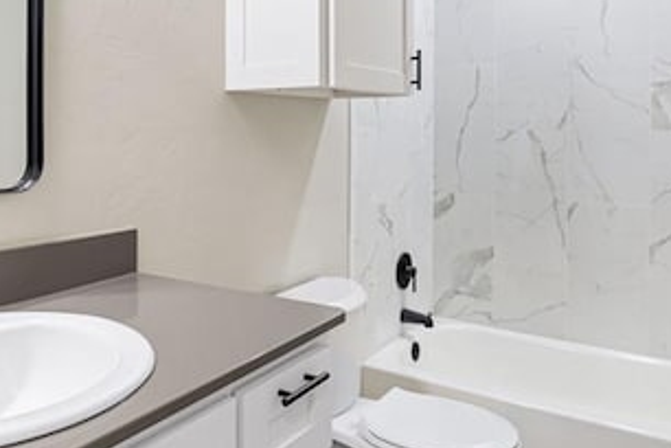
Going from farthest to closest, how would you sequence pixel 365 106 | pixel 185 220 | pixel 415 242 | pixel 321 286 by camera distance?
pixel 415 242, pixel 365 106, pixel 321 286, pixel 185 220

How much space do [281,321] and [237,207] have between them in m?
0.72

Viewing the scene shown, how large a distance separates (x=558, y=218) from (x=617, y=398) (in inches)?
28.0

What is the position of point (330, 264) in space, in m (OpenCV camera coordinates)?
(-0.03, 0.13, 2.29)

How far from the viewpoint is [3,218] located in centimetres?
117

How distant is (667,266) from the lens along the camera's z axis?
2.72 metres

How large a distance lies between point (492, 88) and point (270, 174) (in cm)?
142

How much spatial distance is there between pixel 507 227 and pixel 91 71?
2.12 meters

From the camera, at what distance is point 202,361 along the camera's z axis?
934mm

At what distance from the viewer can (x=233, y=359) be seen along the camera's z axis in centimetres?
95

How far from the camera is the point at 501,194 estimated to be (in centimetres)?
299

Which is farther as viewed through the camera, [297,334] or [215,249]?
[215,249]

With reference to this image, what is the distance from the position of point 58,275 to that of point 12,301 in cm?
11

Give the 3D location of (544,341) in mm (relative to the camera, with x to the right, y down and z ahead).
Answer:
(844, 464, 2913)

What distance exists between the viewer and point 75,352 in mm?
1016

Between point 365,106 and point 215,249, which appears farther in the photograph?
point 365,106

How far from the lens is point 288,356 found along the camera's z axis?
1097 mm

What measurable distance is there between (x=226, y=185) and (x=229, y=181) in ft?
0.05

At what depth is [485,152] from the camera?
299cm

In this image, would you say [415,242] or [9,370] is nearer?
[9,370]

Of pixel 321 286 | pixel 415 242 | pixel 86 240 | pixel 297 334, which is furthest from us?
pixel 415 242

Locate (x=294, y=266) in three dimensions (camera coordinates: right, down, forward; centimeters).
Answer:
(-13, 13, 207)

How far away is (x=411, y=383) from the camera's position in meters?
2.46
